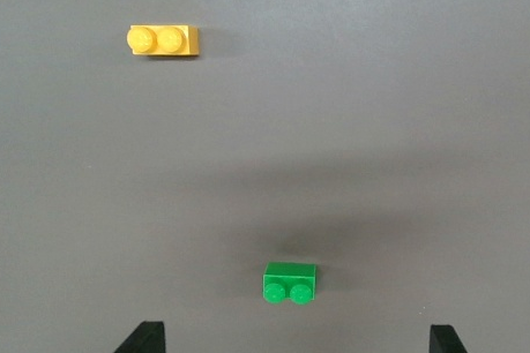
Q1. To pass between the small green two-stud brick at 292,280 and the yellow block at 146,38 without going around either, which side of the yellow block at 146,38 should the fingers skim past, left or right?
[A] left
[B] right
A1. [B] right

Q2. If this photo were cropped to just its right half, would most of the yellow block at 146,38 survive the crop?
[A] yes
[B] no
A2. [B] no

